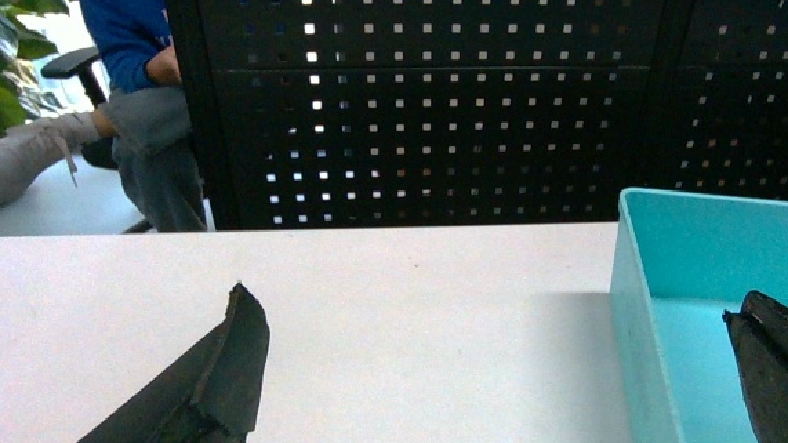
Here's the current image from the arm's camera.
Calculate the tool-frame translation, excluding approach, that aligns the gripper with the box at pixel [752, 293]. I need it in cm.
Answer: 5 right, 0 up
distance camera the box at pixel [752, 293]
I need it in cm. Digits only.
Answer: 10
